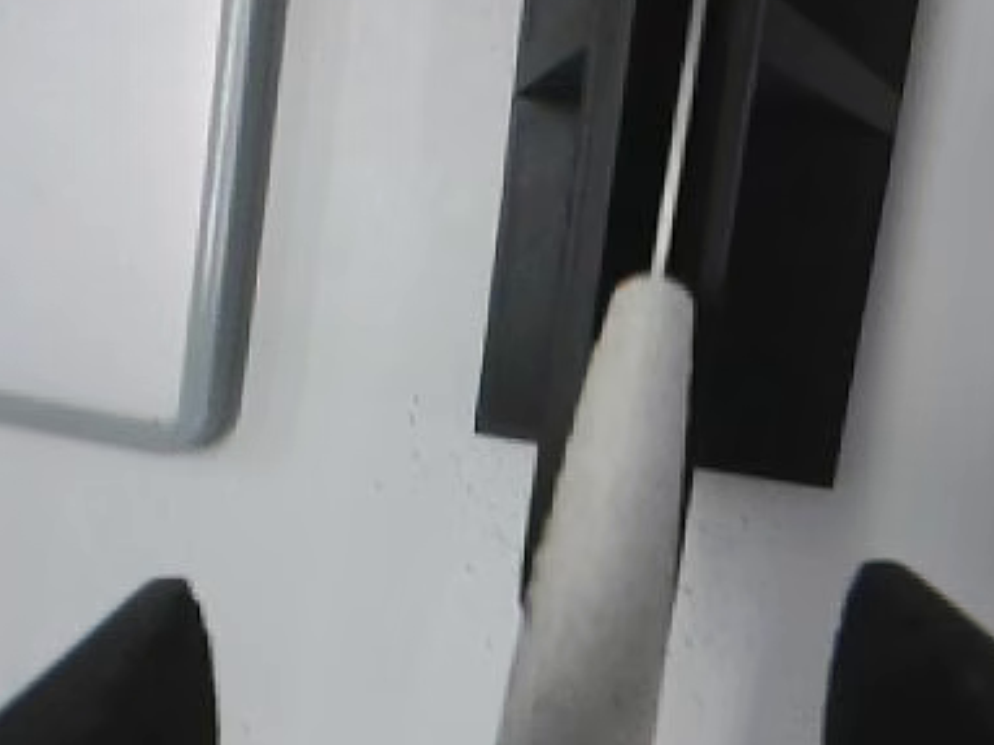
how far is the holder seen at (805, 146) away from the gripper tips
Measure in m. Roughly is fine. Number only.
0.16

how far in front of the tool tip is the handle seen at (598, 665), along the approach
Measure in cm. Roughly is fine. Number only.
1

